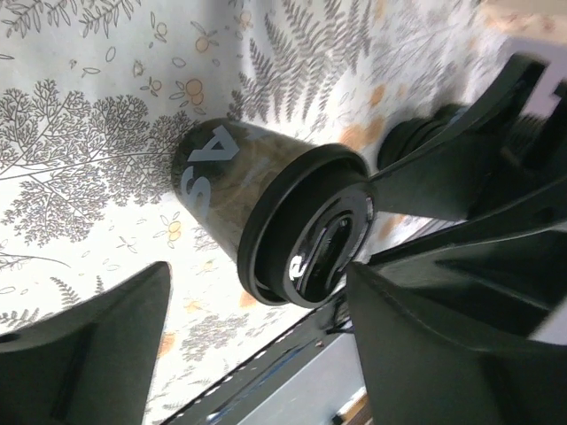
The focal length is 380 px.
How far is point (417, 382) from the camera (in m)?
0.077
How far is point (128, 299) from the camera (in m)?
0.100
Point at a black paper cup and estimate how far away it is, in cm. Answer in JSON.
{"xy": [275, 192], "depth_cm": 17.0}
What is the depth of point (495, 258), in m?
0.167
